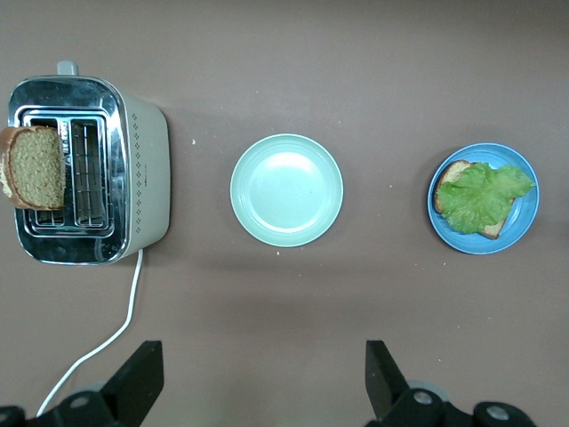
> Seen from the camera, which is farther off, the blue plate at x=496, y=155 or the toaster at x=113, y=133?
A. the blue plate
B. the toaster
A.
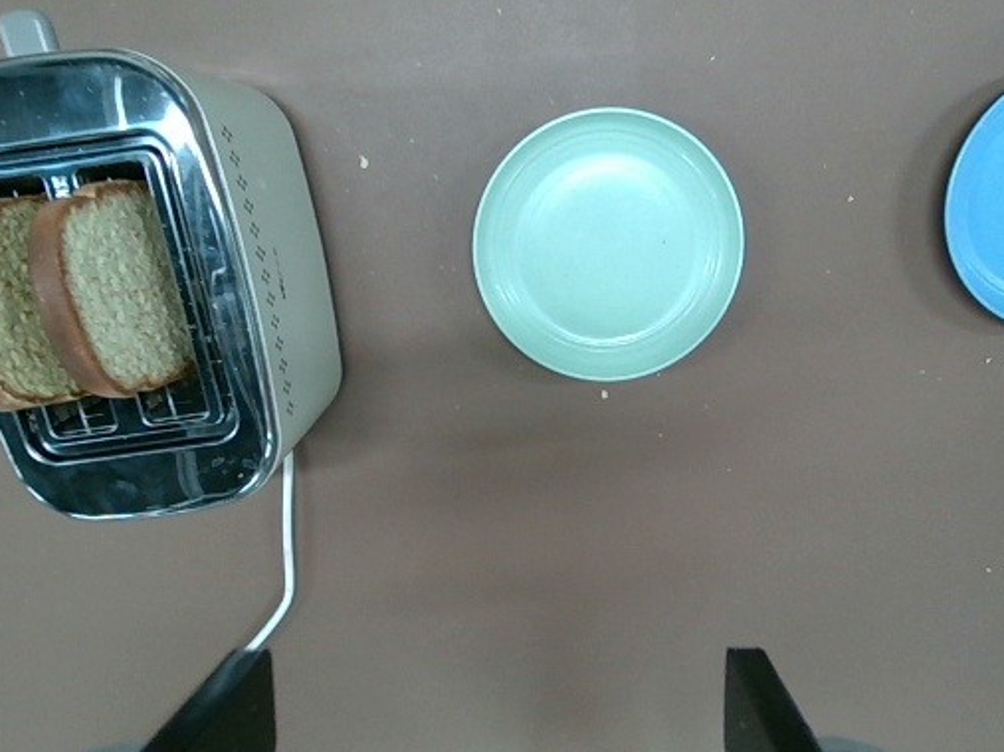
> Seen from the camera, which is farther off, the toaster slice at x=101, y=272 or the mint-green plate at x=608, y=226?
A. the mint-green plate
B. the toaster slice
A.
